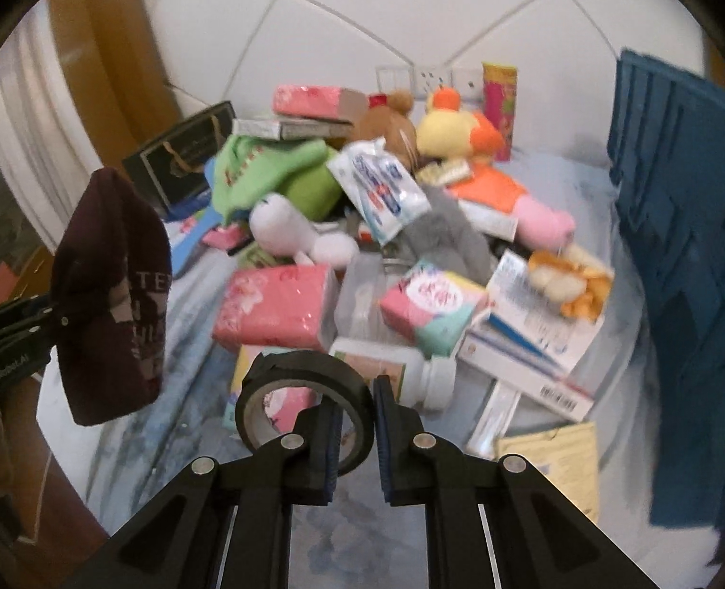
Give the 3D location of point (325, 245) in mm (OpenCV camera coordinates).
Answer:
(-40, -53, 313)

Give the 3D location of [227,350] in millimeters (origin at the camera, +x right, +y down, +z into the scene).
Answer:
(-139, 57, 276)

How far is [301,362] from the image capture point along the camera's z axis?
102 mm

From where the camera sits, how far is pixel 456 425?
22.5 centimetres

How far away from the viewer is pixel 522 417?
0.21 meters

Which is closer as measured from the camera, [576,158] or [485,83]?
[485,83]

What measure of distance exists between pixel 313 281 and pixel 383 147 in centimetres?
16.3

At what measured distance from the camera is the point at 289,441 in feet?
0.24

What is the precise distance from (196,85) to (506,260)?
0.93 metres

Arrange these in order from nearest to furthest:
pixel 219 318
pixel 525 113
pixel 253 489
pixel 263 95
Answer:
pixel 253 489 → pixel 219 318 → pixel 525 113 → pixel 263 95

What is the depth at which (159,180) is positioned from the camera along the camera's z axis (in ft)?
1.57

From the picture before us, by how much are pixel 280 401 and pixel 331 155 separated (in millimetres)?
268

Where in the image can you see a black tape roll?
[304, 405]

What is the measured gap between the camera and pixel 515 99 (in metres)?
0.40

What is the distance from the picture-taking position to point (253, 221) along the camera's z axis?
0.28m

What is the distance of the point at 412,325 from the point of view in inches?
9.88

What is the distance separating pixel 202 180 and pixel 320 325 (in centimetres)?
55.5

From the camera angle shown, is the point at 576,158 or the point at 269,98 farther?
the point at 269,98
